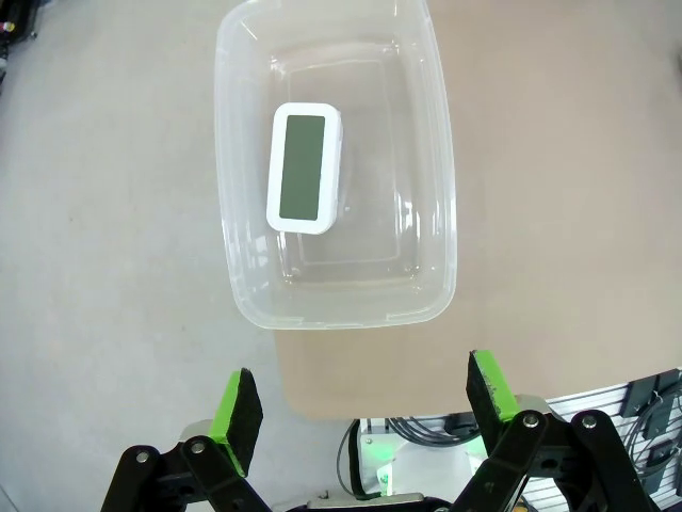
**Question:** How far does pixel (44, 65) lie from the point of view of this shot (centimetres)?
**Answer:** 56.4 cm.

**Question:** Which is nearer in depth, pixel (433, 235) or pixel (103, 198)?
**Answer:** Pixel (433, 235).

**Question:** Work out how far pixel (444, 192) is from the camera's viewpoint. In centimetres, please.
**Answer:** 33.3 cm.

**Question:** From where this photo was taken, how far away is pixel (39, 296) (centimetres)?
**Answer:** 74.3 cm.

**Question:** Looking at this photo, what's the depth of pixel (424, 234) (centimetres)?
**Answer:** 43.1 cm.

**Question:** Work out how far pixel (422, 406) is from pixel (44, 65). In centimetres, please.
**Answer:** 95.0 cm.

**Question:** Can you estimate how far pixel (424, 234) is from pixel (103, 198) (centimetres)?
**Answer:** 61.7 cm.

